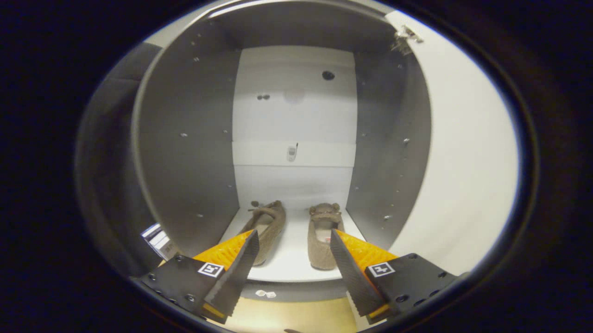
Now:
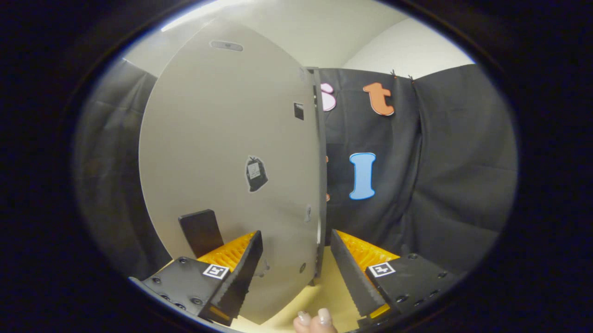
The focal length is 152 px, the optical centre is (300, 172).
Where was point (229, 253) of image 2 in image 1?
on the gripper
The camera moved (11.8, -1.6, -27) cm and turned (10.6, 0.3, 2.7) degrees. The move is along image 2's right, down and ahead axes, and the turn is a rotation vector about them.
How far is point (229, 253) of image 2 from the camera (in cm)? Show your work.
In image 1: it moves with the camera, so can't triangulate
Depth ≈ 9.5 cm
